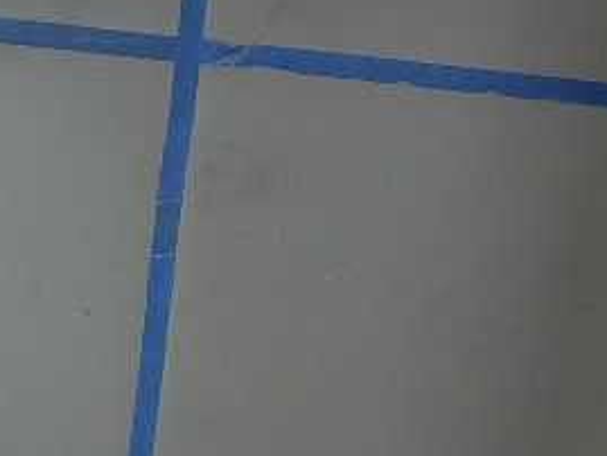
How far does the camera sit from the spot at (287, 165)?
Approximately 16.7 in.
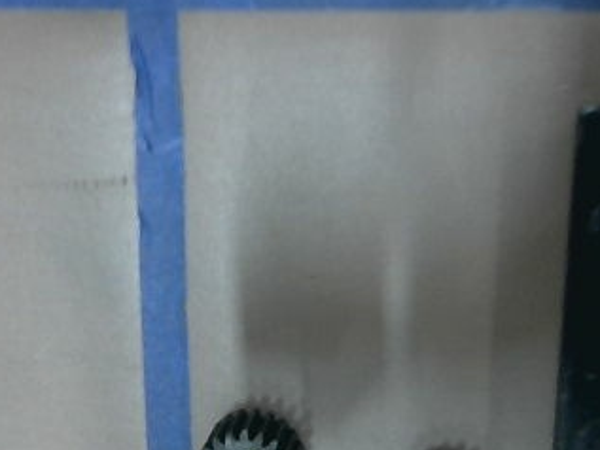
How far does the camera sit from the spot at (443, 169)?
Approximately 6.8 in.
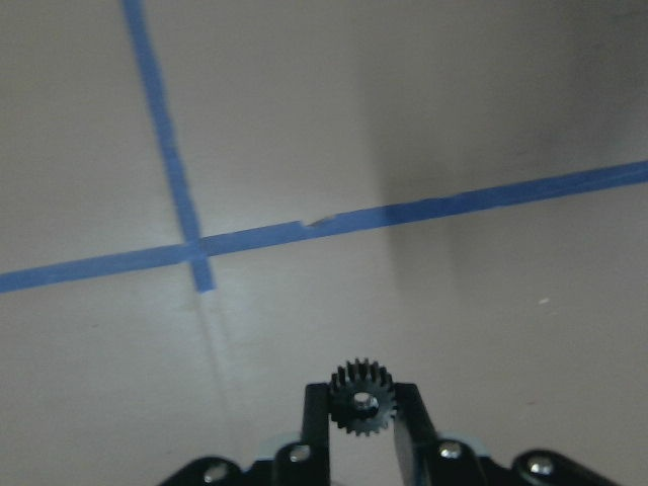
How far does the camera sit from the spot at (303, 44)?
Approximately 8.3 in.
